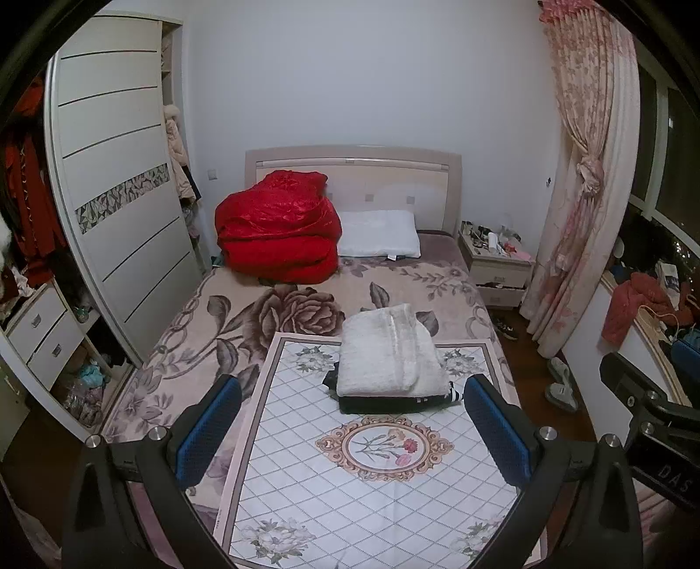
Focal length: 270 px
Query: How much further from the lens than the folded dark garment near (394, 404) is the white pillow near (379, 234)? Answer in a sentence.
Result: Depth difference is 74 centimeters.
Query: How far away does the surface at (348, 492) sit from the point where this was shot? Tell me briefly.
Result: 54 centimeters or so.
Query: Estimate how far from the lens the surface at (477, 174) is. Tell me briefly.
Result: Roughly 147 centimeters from the viewpoint.
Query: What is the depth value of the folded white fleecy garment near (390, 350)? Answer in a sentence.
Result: The camera is 74 centimeters from the folded white fleecy garment near (390, 350).
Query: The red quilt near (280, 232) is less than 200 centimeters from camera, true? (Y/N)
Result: Y
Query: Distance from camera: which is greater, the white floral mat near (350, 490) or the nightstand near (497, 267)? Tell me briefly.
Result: The nightstand.
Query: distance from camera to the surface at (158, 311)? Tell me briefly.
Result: Approximately 142 centimeters.
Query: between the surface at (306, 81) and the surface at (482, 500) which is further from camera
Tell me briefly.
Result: The surface at (306, 81), by depth.
